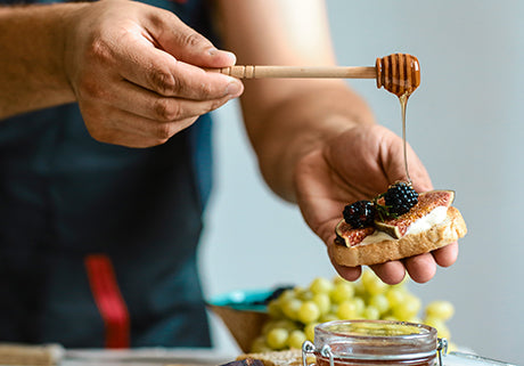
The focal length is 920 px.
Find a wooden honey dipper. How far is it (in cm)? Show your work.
Location: (384, 72)
Edges: (209, 70), (418, 74)
Size in the image = √((418 − 209)² + (74 − 70)²) = 209 px
Real size ≈ 13.5 cm
Depth = focal length × real size ÷ size in the image = 920 × 13.5 ÷ 209 = 59.4 cm
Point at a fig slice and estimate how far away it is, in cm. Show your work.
Location: (416, 212)
Edges: (379, 230), (453, 190)
Size in the image = √((453 − 379)² + (230 − 190)²) = 84 px
Real size ≈ 5.6 cm
Depth = focal length × real size ÷ size in the image = 920 × 5.6 ÷ 84 = 61.3 cm
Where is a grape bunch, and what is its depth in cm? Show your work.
Location: (343, 307)
Edges: (265, 323), (450, 302)
Size in the image = √((450 − 265)² + (323 − 302)²) = 186 px
Real size ≈ 14.3 cm
Depth = focal length × real size ÷ size in the image = 920 × 14.3 ÷ 186 = 70.7 cm
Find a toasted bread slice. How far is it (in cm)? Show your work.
Location: (401, 244)
Edges: (335, 261), (465, 227)
Size in the image = √((465 − 335)² + (261 − 227)²) = 134 px
Real size ≈ 8.7 cm
Depth = focal length × real size ÷ size in the image = 920 × 8.7 ÷ 134 = 59.7 cm
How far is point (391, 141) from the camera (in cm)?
64.0
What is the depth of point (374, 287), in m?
0.715
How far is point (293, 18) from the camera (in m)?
0.911
